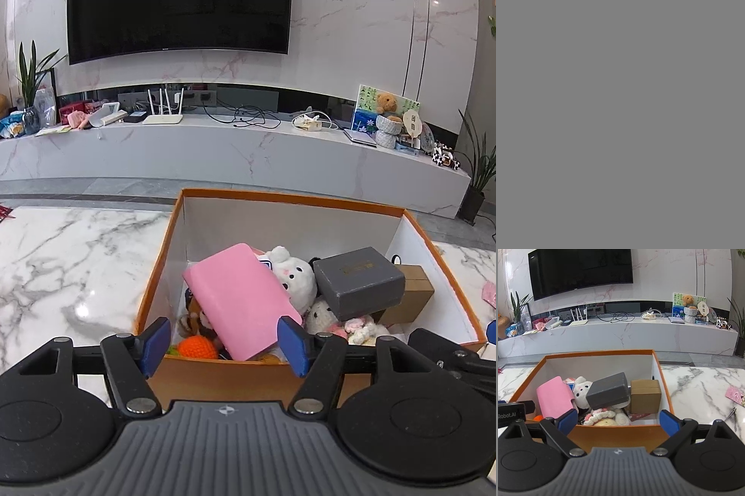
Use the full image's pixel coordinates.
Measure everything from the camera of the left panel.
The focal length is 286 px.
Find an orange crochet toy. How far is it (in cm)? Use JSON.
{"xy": [196, 347], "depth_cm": 24.4}
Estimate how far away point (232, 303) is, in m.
0.25
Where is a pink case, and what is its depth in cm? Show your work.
Pixel: (238, 300)
Edge pixels: (208, 320), (277, 279)
Size in pixels = √((277 − 208)² + (320 − 279)²) = 80 px
True size ≈ 7.5 cm
Depth = focal length × true size / size in pixels = 286 × 7.5 / 80 = 26.8 cm
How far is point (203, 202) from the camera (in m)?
0.34
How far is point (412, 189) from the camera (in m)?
1.32
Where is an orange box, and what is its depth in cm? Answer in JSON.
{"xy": [163, 267], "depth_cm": 25.2}
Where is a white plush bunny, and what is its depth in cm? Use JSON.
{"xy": [295, 274], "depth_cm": 29.3}
